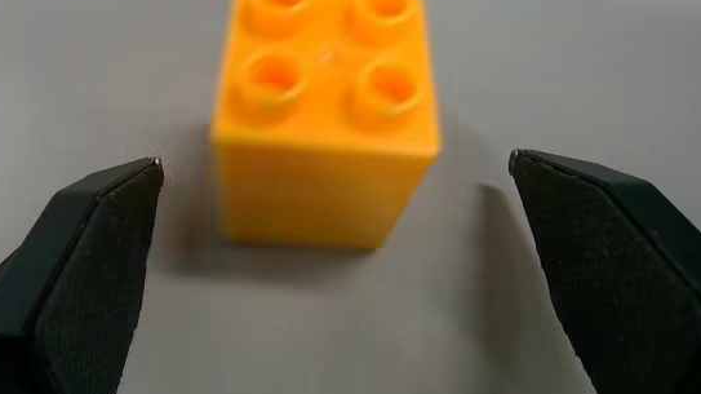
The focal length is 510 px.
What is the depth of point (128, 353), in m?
0.079
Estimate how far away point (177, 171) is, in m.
0.104
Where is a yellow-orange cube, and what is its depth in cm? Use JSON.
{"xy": [327, 125], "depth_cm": 7.2}
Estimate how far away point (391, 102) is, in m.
0.077
